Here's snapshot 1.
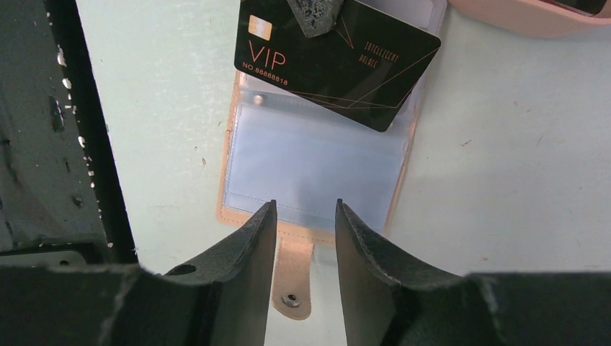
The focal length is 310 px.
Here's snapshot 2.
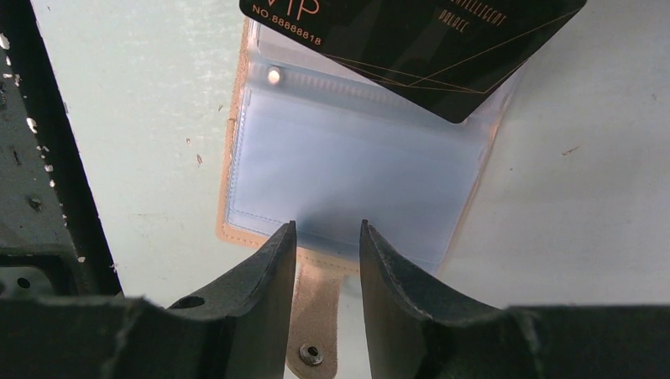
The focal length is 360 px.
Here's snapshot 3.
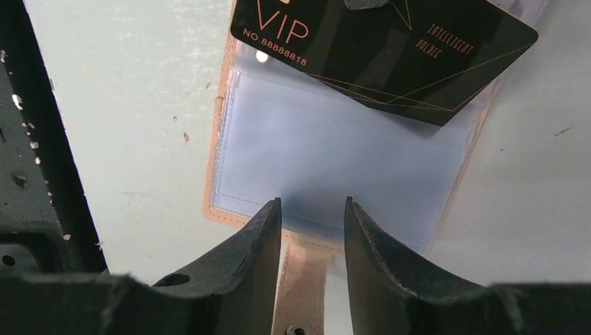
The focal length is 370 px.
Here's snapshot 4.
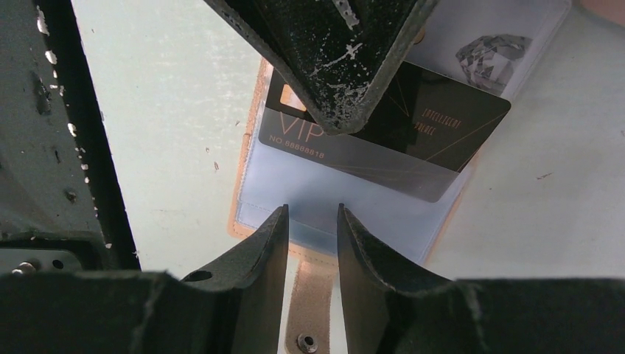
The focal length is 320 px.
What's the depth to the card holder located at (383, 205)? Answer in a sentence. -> I'd say 5.8 inches.
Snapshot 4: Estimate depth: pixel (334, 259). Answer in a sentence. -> It's about 6.6 inches away.
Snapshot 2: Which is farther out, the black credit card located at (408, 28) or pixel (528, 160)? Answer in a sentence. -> My answer is pixel (528, 160).
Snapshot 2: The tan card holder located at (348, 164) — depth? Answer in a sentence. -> It's about 5.7 inches away.
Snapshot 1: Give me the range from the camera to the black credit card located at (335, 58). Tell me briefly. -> Roughly 5.5 inches.
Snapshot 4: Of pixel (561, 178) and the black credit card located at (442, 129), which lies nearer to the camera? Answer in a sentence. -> That would be the black credit card located at (442, 129).
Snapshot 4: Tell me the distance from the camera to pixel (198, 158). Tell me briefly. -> 6.2 inches from the camera.
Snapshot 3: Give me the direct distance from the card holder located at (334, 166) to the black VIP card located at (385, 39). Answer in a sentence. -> I get 2.2 inches.
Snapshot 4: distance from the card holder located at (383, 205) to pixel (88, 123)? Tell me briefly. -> Roughly 5.9 inches in a straight line.
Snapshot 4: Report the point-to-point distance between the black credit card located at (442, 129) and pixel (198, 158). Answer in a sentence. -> It comes to 4.4 inches.
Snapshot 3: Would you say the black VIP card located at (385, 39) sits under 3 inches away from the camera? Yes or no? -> no
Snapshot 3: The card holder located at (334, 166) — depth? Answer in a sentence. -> I'd say 5.9 inches.
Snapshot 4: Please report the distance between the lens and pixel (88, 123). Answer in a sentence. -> I'd say 6.2 inches.
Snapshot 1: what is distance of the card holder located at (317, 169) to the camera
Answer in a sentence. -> Its depth is about 6.9 inches.
